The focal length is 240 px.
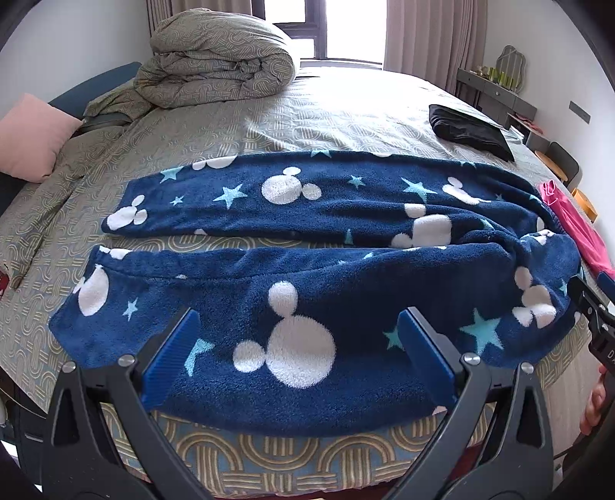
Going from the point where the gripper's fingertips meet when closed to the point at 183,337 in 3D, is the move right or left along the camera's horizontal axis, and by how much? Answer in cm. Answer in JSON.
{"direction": "left", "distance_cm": 5.1}

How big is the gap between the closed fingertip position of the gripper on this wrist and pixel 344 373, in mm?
80

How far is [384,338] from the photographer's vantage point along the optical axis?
0.18 m

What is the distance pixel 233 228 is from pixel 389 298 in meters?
0.20

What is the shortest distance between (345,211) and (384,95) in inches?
30.56

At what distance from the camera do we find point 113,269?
0.23 m

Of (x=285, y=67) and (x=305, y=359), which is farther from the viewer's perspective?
(x=285, y=67)

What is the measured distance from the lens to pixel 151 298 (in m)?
0.21

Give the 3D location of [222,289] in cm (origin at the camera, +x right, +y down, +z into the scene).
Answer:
(-7.1, 4.1, 21.4)

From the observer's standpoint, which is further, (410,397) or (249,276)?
(249,276)

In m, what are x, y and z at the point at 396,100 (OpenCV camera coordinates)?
(0.368, -0.546, 0.711)

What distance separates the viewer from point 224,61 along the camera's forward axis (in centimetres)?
59.6

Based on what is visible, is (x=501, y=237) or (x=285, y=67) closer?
(x=501, y=237)

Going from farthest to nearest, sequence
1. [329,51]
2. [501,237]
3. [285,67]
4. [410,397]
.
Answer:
[329,51] → [285,67] → [501,237] → [410,397]

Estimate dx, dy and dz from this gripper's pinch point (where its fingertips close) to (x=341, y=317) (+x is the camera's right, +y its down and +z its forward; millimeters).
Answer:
(36, 23, 55)

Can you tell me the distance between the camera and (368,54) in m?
1.59

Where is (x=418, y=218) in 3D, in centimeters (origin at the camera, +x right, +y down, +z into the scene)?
(14.2, -3.3, 25.5)

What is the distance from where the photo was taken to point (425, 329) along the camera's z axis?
88 mm

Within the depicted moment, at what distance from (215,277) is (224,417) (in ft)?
0.43

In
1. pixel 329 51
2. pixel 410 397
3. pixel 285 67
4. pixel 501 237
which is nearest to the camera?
pixel 410 397

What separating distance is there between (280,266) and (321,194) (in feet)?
0.46

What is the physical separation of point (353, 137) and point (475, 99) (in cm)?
232.3

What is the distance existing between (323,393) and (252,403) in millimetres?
54

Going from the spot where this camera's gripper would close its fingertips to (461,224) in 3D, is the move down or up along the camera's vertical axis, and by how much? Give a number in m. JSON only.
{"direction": "up", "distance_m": 0.062}

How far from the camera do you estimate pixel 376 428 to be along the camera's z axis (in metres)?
0.14

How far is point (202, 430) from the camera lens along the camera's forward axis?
14.2 cm

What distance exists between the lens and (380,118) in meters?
0.56
